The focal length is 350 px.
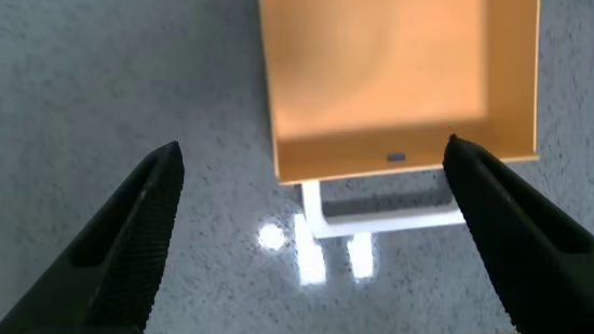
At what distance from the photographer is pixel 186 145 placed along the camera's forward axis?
30.3 centimetres

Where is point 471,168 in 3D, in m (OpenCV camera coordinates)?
(0.051, 0.000, 0.102)

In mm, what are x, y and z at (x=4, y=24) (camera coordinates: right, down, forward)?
(-243, -119, 279)

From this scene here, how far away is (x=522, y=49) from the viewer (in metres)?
0.265

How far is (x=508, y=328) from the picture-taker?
0.349 meters

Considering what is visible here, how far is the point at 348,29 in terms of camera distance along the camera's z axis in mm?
297

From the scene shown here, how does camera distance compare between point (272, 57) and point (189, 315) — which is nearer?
point (272, 57)

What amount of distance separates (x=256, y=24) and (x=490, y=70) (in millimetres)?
205

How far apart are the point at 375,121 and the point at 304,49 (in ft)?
0.291

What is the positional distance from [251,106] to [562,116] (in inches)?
11.09

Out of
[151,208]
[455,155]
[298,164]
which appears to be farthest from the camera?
[298,164]

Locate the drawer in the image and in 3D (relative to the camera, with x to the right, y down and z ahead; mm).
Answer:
[380,59], at (72, -93, 304)

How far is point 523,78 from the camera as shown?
26.7 cm

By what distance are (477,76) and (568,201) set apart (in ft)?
0.493

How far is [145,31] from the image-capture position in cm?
28.8

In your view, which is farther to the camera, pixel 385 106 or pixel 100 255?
pixel 385 106

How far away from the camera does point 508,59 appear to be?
28.2 centimetres

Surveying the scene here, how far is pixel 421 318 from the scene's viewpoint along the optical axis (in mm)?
342
